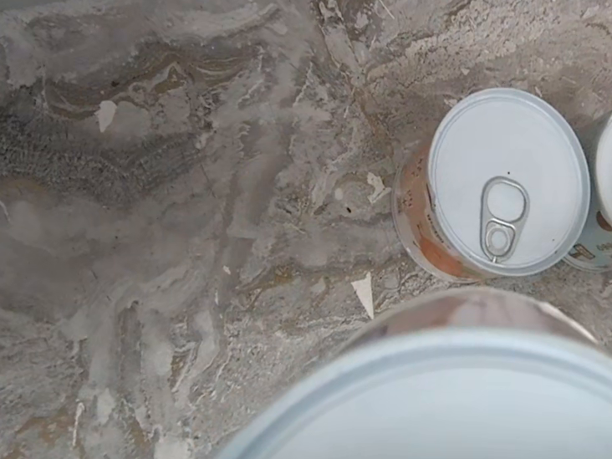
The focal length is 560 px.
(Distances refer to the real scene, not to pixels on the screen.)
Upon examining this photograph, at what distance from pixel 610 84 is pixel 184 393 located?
10.63 inches

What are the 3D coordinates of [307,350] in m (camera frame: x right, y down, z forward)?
(0.004, 0.051, 0.266)

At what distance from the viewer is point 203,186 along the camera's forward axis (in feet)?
0.892

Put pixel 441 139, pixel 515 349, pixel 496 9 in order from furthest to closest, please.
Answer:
pixel 496 9, pixel 441 139, pixel 515 349

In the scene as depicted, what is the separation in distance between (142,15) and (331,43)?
0.082 metres

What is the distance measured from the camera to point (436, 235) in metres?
0.225

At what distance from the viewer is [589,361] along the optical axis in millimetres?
55

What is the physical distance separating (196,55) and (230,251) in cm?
8.5

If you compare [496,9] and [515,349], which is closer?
[515,349]

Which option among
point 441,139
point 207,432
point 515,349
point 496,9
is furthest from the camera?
point 496,9

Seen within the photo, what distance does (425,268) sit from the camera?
0.274 m

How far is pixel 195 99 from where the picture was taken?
0.276 metres

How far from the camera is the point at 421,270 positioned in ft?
0.901

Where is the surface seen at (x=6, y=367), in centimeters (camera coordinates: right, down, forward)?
(-10.6, 4.8, 25.8)

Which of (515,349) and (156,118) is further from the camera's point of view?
(156,118)

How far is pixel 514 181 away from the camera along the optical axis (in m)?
0.221

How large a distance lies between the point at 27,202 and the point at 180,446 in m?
0.110

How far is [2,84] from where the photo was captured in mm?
270

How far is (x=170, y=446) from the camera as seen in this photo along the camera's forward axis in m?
0.258

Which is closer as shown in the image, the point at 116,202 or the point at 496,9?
the point at 116,202

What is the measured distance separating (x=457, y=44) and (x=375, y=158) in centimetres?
7.7

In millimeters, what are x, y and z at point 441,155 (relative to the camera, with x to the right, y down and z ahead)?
(55, -27, 220)

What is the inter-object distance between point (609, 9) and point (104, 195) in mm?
287
